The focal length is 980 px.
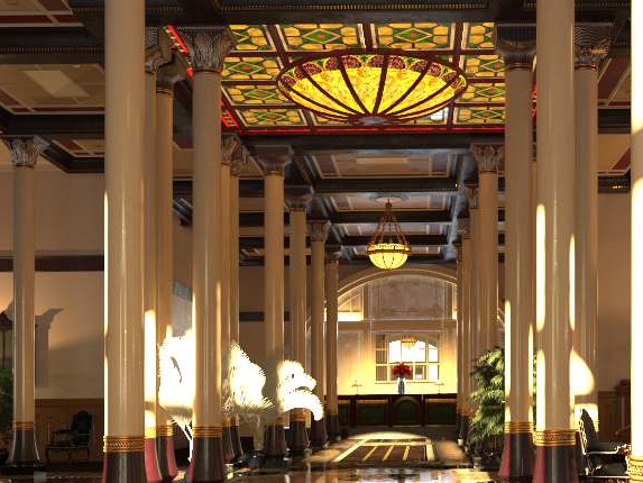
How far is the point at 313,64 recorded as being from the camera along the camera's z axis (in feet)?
48.3

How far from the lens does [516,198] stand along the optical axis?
12.3 meters

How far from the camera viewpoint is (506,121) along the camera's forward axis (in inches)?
495

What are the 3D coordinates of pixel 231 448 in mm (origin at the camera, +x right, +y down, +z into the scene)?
(-1538, 3617, 17053)

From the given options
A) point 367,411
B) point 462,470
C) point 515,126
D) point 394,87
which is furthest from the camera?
point 367,411

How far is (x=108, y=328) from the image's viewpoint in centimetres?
908

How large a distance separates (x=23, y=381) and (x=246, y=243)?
1345cm

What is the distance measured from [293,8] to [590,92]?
3810 millimetres

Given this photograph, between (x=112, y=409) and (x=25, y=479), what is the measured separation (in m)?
8.16

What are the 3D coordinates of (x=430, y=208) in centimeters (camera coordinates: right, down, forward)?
(284, -86, 2588)

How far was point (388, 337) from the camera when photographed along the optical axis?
33974 mm

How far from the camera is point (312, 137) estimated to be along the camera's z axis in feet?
61.9

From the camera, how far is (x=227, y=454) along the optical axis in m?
16.9

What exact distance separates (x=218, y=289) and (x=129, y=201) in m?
3.52

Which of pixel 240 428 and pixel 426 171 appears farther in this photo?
pixel 240 428

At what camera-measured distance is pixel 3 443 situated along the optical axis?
68.9 feet

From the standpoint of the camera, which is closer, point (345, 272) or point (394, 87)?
point (394, 87)

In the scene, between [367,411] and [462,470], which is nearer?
[462,470]

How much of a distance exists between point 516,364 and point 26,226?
9.77 meters

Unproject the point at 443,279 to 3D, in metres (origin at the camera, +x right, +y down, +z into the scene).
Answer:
(4.26, 1.29, 33.93)

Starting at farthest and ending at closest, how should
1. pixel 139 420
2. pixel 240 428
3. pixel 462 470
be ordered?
pixel 240 428 → pixel 462 470 → pixel 139 420

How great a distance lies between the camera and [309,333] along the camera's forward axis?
112ft

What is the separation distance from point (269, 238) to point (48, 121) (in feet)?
13.9
